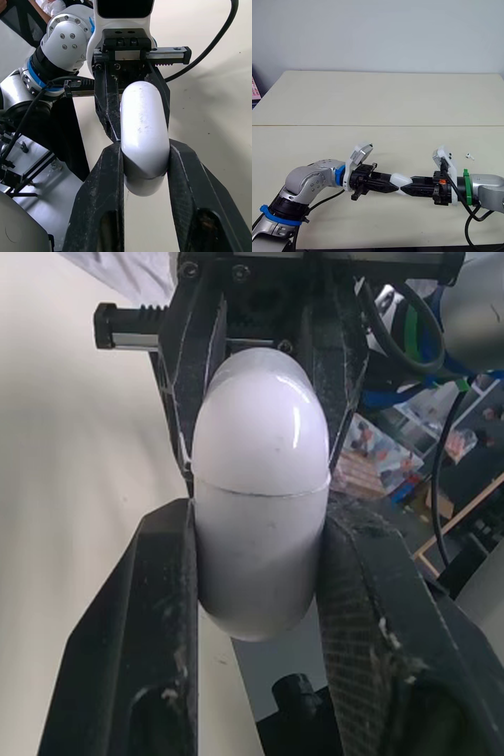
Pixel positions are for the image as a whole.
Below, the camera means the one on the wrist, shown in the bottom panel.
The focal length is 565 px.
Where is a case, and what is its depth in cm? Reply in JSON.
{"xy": [261, 503], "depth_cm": 8.1}
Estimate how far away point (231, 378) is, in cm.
8.8
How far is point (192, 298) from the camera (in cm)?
15.0
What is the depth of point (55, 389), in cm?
34.6
